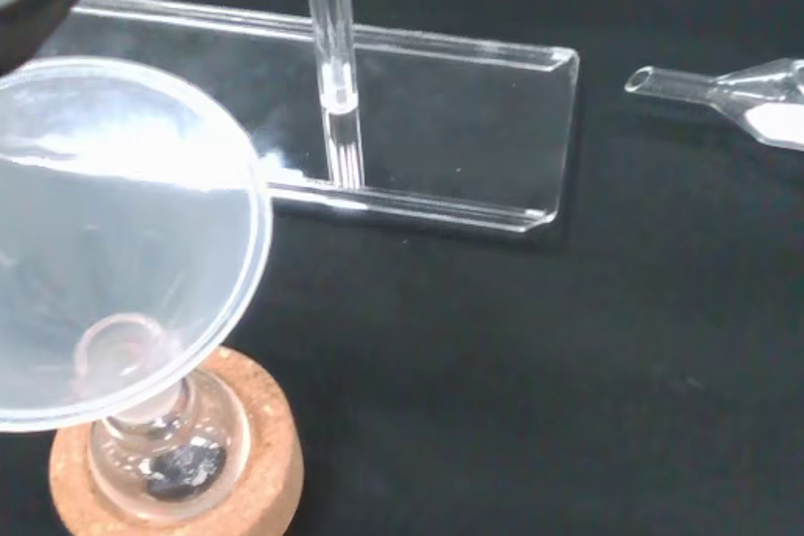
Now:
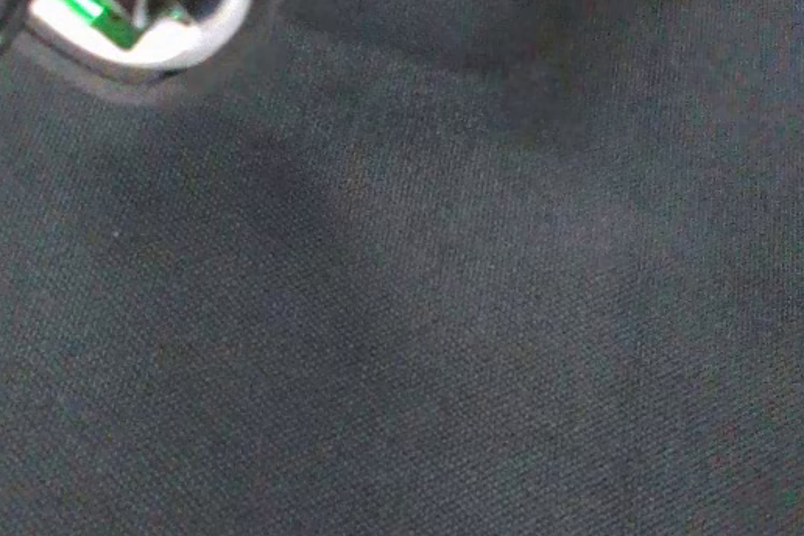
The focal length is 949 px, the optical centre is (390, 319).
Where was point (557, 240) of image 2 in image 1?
out of view
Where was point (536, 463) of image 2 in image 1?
out of view
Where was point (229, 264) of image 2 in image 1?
out of view
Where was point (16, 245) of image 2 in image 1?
[741, 257]
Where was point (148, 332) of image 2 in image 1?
[794, 282]
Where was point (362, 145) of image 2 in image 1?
out of view
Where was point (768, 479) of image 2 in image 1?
out of view
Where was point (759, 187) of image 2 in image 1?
out of view
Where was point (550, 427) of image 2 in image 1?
out of view
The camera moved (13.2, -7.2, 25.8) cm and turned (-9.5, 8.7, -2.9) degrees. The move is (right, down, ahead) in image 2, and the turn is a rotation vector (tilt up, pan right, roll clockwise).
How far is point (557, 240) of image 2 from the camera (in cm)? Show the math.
Same point in image 1: out of view, so can't triangulate
Depth ≈ 13.6 cm
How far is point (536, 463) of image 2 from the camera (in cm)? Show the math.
Same point in image 1: out of view, so can't triangulate
Depth ≈ 12.4 cm
